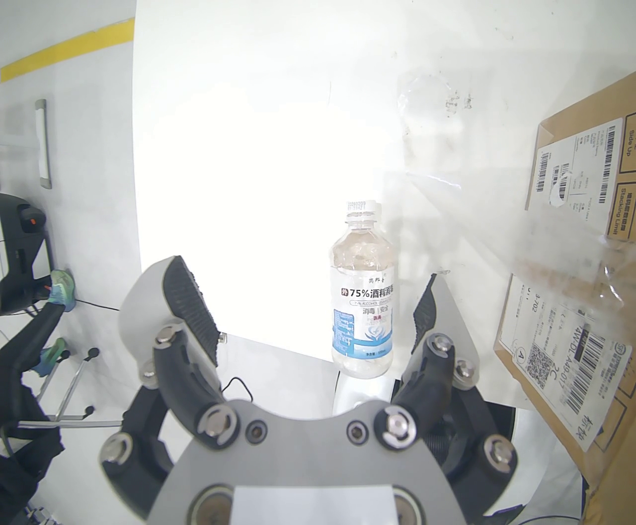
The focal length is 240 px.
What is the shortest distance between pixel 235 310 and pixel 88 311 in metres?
1.67

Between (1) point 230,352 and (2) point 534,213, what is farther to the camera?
(1) point 230,352

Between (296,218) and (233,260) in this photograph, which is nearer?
(296,218)

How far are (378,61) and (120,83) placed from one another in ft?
4.47

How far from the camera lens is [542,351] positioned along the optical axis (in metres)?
0.18

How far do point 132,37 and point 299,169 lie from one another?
135.5 cm

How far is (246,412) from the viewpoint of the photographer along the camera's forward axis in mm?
61

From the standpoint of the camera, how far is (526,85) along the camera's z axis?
0.643ft

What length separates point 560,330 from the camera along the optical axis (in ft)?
0.54

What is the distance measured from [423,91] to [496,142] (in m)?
0.09

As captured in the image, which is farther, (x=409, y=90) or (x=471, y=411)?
(x=409, y=90)

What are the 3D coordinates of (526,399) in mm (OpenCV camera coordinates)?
(253, 157, 257)

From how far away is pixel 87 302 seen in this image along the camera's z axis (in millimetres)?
1385

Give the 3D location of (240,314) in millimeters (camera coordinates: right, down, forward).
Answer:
(-100, 71, 343)

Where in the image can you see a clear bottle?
(362, 298)

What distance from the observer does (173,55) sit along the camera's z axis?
28.1 centimetres

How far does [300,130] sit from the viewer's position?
262mm

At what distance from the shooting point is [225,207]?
31.0 cm
